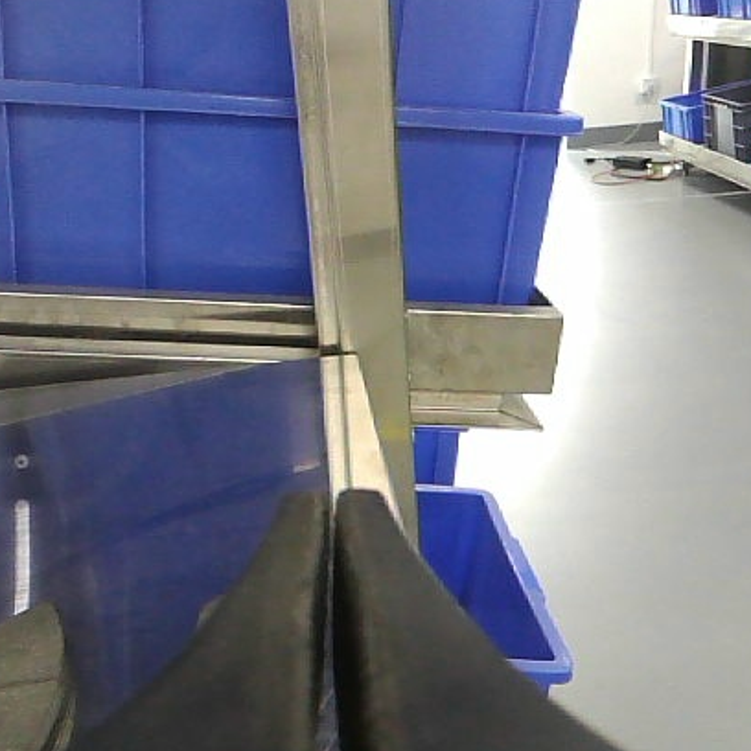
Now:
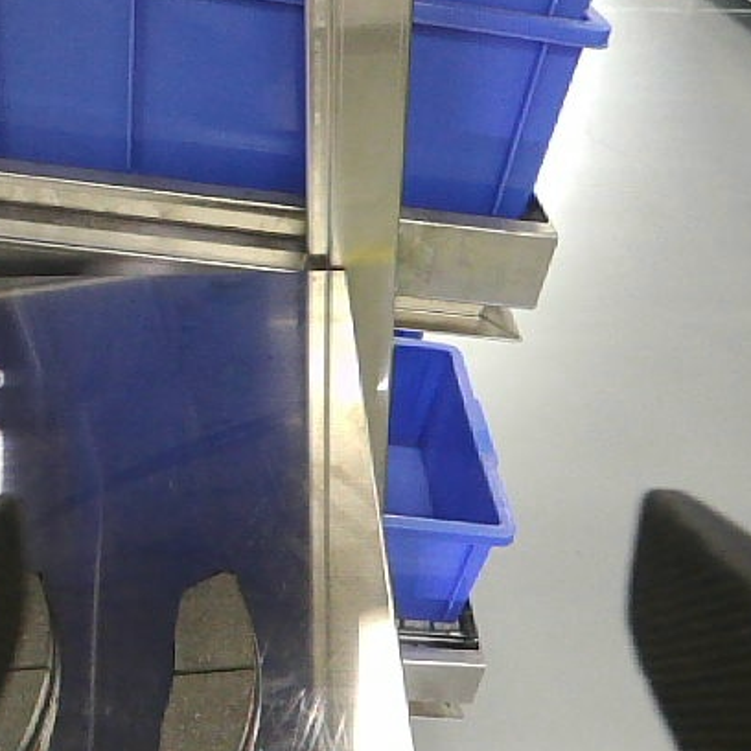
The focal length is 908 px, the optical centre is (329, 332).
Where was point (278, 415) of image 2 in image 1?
[296, 466]
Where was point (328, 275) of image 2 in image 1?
[340, 358]
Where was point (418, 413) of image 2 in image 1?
[457, 568]
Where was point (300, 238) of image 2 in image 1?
[312, 337]
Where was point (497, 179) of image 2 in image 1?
[498, 270]
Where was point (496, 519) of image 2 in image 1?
[550, 655]
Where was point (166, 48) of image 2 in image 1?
[174, 170]
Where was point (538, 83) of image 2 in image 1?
[523, 175]
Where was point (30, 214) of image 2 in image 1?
[51, 331]
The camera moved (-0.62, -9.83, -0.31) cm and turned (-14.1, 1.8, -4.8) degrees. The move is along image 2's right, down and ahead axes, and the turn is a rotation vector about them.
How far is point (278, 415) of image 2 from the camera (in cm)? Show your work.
In image 1: (296, 466)
Lens distortion: small
Without the rotation = (296, 466) rotated by (14.1, -1.8, 4.8) degrees = (266, 237)
Shift in y = 237 - 415 = -178 px
Pixels from centre = 237 - 332 = -95 px
Depth = (focal length * move down - pixels from centre * move ahead) / shift = (908 * (-9.83) - (-95) * (-0.31)) / (-178) = (-8925.64 - 29.45) / (-178) = -8955.09 / (-178) = 50.3 cm
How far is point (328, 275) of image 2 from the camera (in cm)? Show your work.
In image 1: (340, 358)
Lens distortion: small
Without the rotation = (340, 358) rotated by (14.1, -1.8, 4.8) degrees = (319, 131)
Shift in y = 131 - 275 = -144 px
Pixels from centre = 131 - 332 = -201 px
Depth = (focal length * move down - pixels from centre * move ahead) / shift = (908 * (-9.83) - (-201) * (-0.31)) / (-144) = (-8925.64 - 62.31) / (-144) = -8987.95 / (-144) = 62.4 cm
